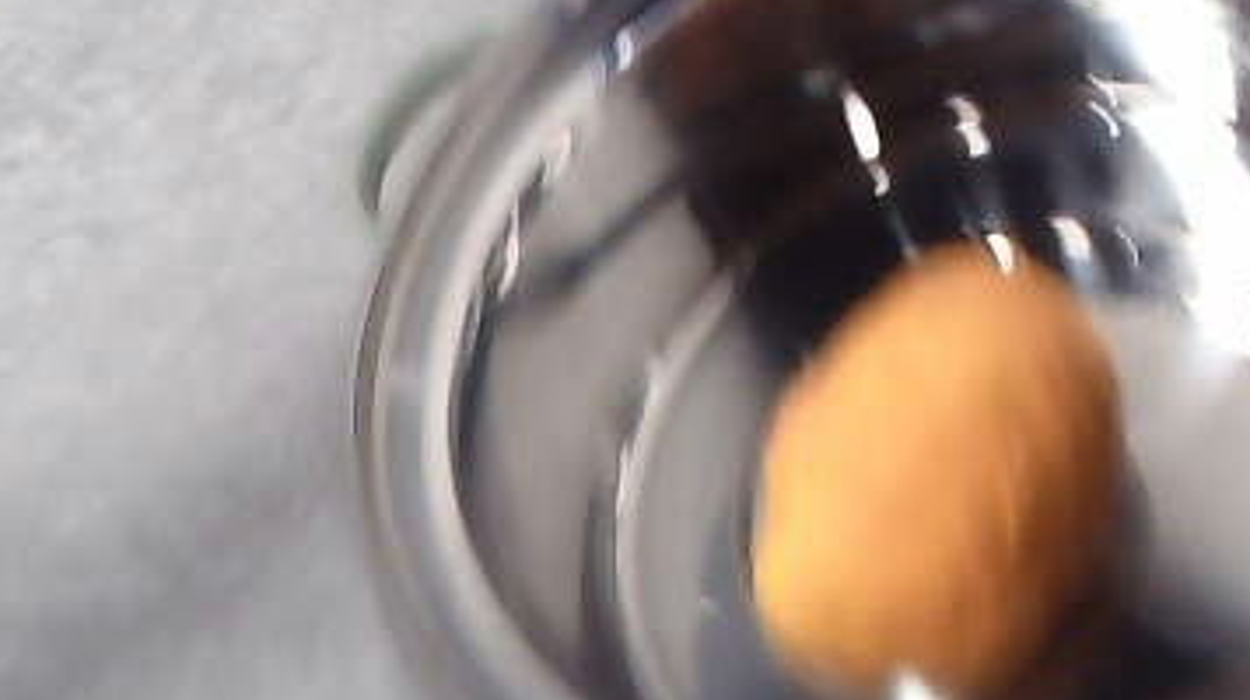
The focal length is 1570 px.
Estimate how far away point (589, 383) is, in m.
0.360
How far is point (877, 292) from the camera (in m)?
0.384
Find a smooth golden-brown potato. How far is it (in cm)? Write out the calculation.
Pixel: (940, 491)
Edges: (764, 450), (1119, 490)
Size in the image = √((1119 - 764)² + (490 - 450)²) = 357 px
Physical size ≈ 6.7 cm
Depth = focal length · physical size / size in the image = 1570 · 6.7 / 357 = 29.5 cm
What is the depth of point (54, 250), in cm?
60.4
